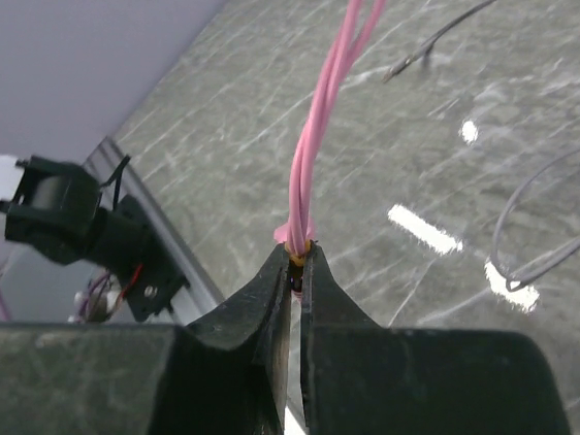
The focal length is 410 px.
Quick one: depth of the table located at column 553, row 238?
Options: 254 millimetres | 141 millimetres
254 millimetres
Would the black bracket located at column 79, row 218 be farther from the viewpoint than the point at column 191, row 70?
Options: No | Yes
No
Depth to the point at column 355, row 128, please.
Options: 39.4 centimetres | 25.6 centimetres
39.4 centimetres
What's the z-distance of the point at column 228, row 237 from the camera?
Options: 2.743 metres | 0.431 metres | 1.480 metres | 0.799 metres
0.431 metres
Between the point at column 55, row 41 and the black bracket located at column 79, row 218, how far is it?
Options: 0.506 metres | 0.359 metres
0.359 metres
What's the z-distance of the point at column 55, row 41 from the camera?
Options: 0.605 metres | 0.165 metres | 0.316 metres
0.605 metres
